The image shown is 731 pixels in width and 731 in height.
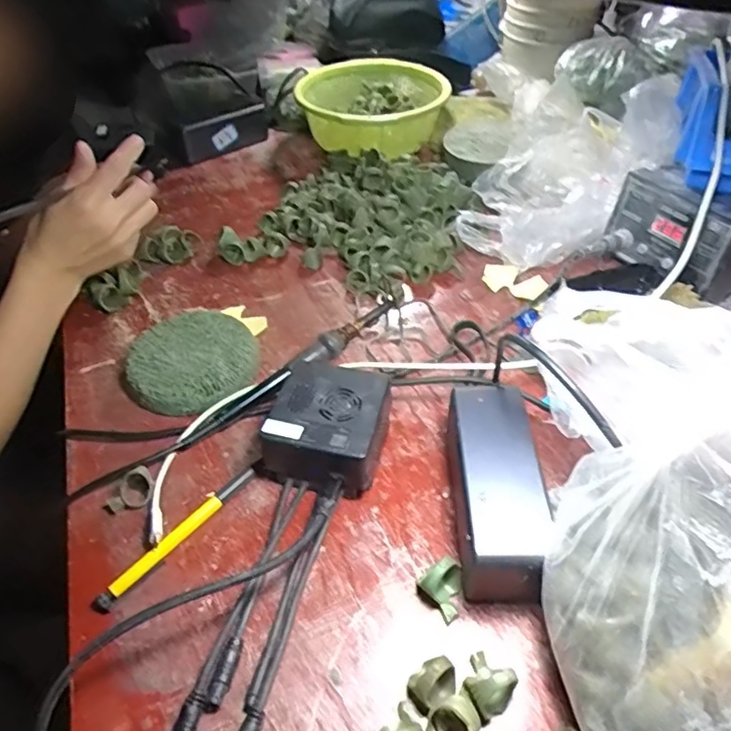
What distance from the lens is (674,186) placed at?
0.51m

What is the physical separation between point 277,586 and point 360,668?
6.9cm

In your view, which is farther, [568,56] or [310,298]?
[568,56]

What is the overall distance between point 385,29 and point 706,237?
2.200 feet

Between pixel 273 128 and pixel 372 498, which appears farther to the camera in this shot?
pixel 273 128

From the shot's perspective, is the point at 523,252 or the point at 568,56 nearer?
the point at 523,252

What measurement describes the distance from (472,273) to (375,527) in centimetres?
30.3

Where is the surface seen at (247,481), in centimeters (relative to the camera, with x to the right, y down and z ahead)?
(-8.5, 8.3, 40.2)

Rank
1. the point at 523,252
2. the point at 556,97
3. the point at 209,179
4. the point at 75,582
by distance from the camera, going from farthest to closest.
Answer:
the point at 209,179 > the point at 556,97 > the point at 523,252 > the point at 75,582

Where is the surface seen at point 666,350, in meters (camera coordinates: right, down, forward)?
(0.201, -0.010, 0.375)

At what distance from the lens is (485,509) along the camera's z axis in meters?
0.32

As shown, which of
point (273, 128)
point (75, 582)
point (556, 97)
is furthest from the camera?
point (273, 128)

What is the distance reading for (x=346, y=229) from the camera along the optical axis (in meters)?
0.61

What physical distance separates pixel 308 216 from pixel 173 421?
30.0 cm

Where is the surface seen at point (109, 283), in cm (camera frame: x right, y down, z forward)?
(-25.4, -8.1, 55.6)

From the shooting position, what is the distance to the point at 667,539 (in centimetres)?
22.9

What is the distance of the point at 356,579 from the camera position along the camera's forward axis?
349 millimetres

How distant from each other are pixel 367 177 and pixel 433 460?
0.38 m

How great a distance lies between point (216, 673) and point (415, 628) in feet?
0.37

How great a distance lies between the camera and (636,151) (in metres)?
0.59

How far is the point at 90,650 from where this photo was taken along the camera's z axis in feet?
0.93

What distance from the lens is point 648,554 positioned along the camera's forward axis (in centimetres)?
23.4

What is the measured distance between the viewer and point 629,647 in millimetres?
242
